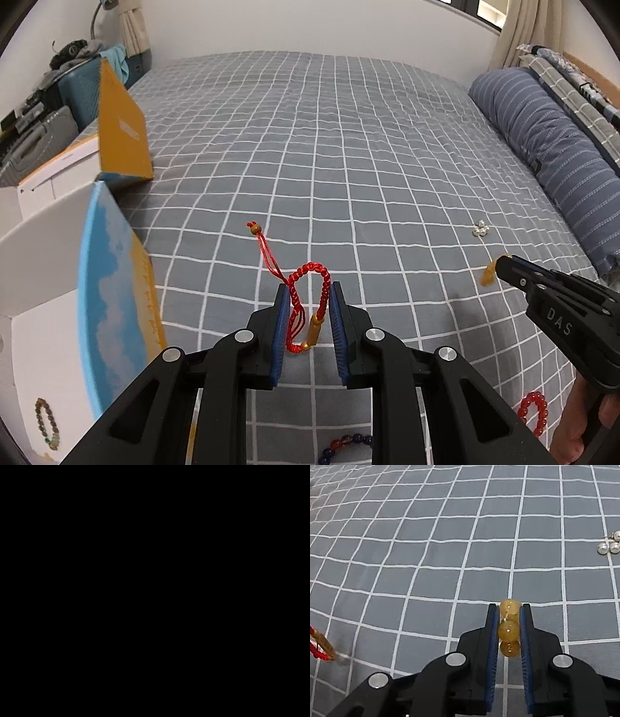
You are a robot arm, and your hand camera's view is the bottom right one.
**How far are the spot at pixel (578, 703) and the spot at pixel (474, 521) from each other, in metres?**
Around 0.257 m.

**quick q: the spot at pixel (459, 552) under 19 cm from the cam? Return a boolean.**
False

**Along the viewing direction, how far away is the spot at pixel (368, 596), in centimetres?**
Estimated at 26.2 cm.

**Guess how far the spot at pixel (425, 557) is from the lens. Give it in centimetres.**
27.2 cm.

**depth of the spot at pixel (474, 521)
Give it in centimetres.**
About 28.5 cm from the camera.

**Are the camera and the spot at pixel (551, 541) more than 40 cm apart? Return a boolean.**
False

